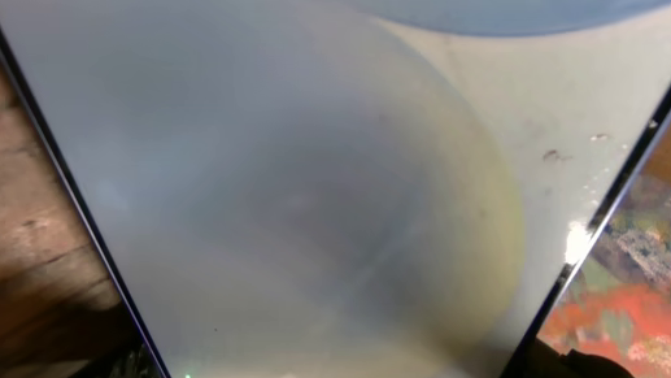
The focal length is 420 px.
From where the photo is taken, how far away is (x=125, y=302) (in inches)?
3.14

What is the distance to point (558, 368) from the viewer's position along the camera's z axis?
7.4cm

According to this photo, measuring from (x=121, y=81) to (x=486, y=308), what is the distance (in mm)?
68

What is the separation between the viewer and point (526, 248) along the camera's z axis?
0.07 m

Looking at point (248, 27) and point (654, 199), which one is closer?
point (248, 27)

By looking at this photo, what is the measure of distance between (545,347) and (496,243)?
1.29 inches

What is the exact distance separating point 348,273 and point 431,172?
0.89 inches

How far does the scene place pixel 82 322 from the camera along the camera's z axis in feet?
0.26

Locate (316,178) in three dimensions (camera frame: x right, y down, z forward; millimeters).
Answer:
(-3, -1, 61)

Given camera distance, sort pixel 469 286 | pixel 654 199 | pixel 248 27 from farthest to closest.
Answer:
pixel 654 199 → pixel 469 286 → pixel 248 27

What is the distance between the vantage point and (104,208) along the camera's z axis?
64 millimetres

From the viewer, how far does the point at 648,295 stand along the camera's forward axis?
0.72 m

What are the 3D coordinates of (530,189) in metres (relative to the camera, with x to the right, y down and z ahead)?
(0.029, 0.000, 0.062)

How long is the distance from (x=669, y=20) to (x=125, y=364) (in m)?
0.10

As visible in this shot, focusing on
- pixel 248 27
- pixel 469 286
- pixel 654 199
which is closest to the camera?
pixel 248 27

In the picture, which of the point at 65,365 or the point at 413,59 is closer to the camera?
the point at 413,59

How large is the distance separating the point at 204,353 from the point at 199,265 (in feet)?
0.08

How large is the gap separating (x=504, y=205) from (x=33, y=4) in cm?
6.6

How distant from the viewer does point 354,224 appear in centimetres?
6.5

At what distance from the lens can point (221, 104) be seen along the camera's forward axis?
0.182 ft

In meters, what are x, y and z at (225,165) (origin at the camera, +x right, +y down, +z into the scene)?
(-0.016, -0.003, 0.060)

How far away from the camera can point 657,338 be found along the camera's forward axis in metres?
0.70

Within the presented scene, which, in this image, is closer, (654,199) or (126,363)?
(126,363)
